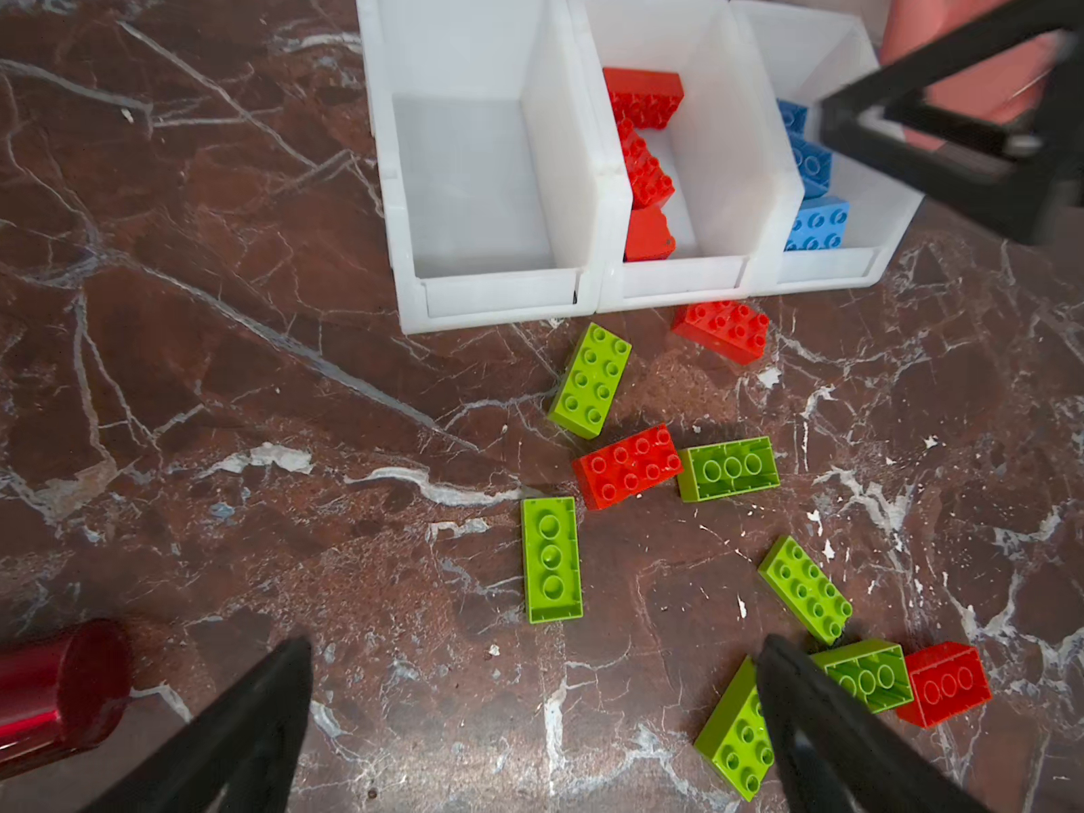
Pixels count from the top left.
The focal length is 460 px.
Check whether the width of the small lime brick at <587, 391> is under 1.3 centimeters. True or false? False.
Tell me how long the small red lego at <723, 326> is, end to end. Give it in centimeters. Approx. 6.5 centimeters.
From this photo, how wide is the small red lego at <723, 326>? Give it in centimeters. Approx. 3.7 centimeters.
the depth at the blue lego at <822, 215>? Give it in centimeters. Approx. 32.0 centimeters.
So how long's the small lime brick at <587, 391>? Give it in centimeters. Approx. 6.7 centimeters.
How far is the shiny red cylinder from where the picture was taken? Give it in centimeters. Approx. 17.3 centimeters.
